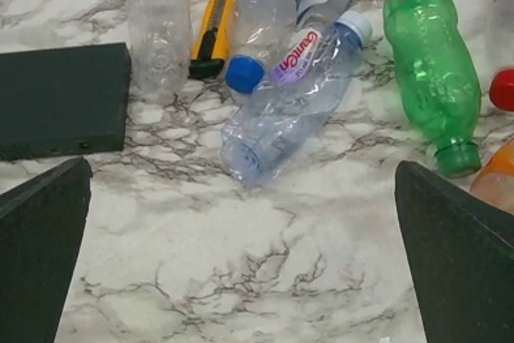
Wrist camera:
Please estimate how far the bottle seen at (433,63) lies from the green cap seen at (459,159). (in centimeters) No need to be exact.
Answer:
8cm
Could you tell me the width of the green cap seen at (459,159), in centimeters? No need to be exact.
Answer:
3cm
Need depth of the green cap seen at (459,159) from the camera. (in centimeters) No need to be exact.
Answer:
38cm
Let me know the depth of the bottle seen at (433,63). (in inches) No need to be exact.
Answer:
16in
